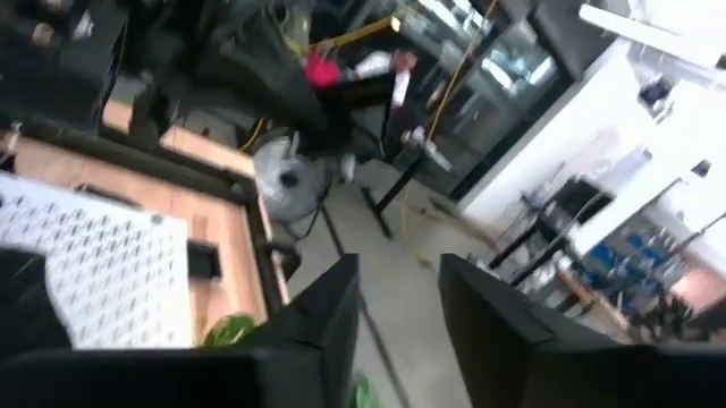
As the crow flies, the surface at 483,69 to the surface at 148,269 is 467.7 cm.
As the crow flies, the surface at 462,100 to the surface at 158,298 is 467.8 cm.
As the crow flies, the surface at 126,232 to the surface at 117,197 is 24.8 cm.
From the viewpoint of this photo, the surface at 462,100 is 454.2 cm away.
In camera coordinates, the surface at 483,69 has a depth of 436.8 cm.
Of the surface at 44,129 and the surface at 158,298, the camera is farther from the surface at 44,129.
